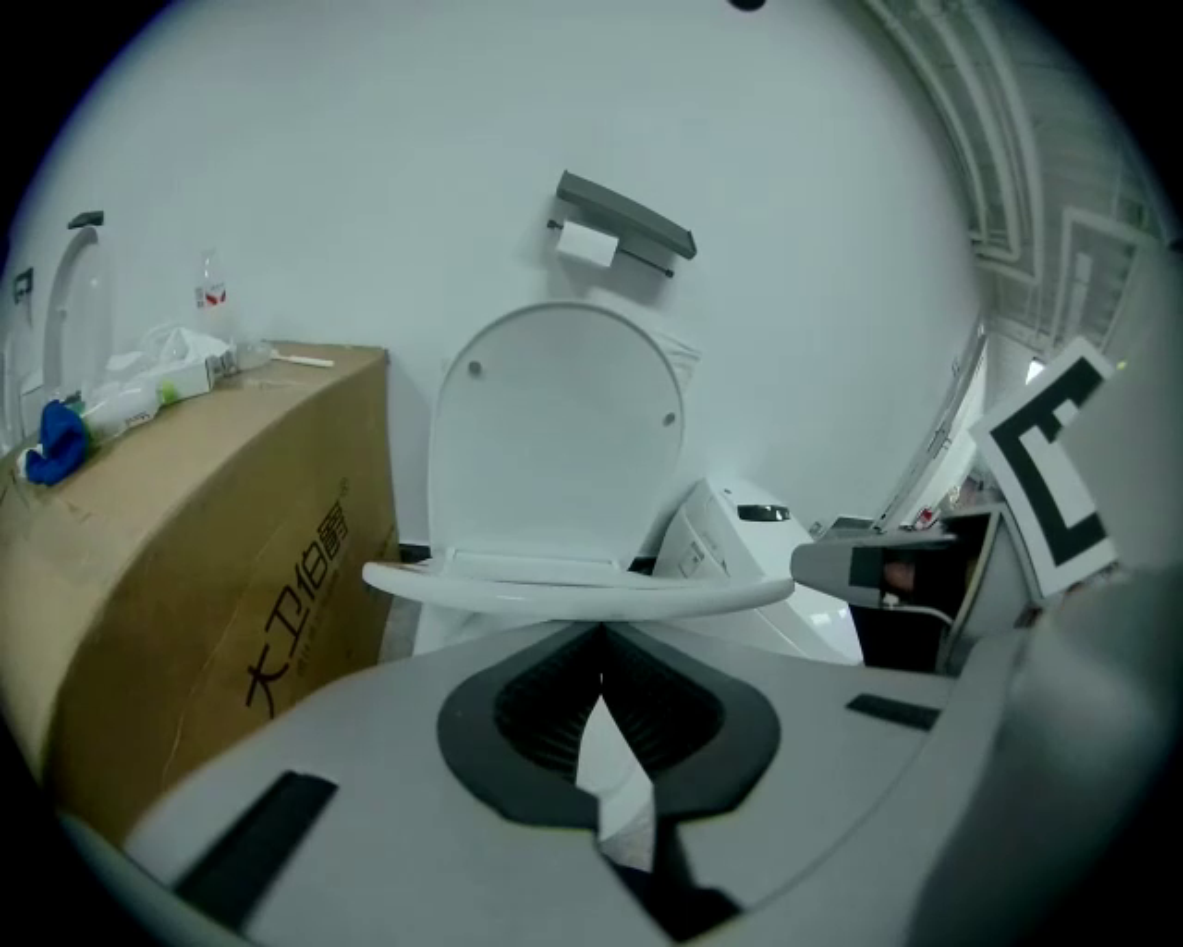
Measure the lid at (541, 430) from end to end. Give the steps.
Real size ≈ 34.5 cm
Opposite edges: (433, 425), (681, 437)
Size in pixels = √((681 - 433)² + (437 - 425)²) = 248 px
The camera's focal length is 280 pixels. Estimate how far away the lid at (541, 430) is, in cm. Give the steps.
Distance = focal length · real size / size in pixels = 280 · 34.5 / 248 = 39.0 cm
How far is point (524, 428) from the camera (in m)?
0.35
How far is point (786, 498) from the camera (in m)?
1.10
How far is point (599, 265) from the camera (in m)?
0.45
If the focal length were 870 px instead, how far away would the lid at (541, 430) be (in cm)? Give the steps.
Distance = focal length · real size / size in pixels = 870 · 34.5 / 248 = 121.0 cm
